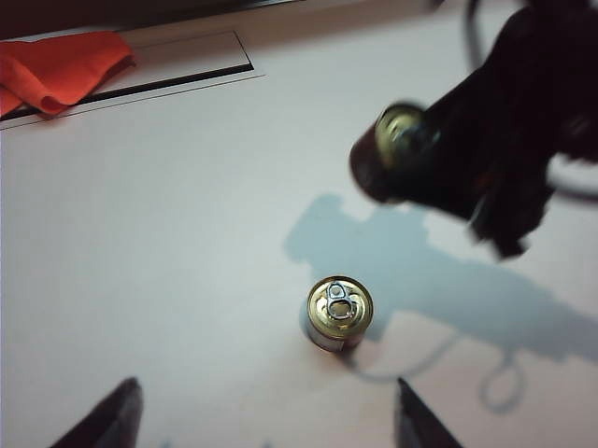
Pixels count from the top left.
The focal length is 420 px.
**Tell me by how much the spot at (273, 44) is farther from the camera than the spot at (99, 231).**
0.184 m

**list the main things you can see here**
two small cans, orange-red cloth, dark gripper, white table

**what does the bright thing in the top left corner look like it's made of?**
it looks like it's made of soft fabric.

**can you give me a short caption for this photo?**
robot gripper holding something over a white table

